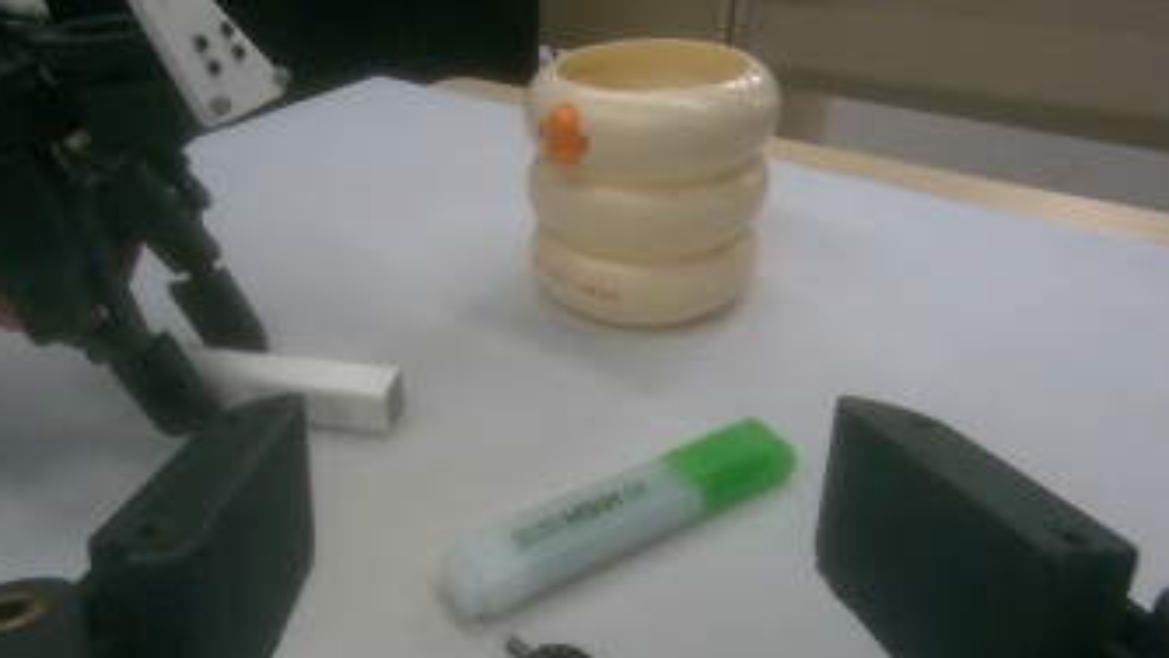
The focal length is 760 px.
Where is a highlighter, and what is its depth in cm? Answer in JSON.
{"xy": [617, 516], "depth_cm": 22.8}
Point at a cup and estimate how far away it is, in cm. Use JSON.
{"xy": [652, 180], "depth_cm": 28.9}
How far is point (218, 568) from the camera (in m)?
0.07
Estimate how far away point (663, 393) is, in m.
0.30
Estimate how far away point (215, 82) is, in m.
0.22
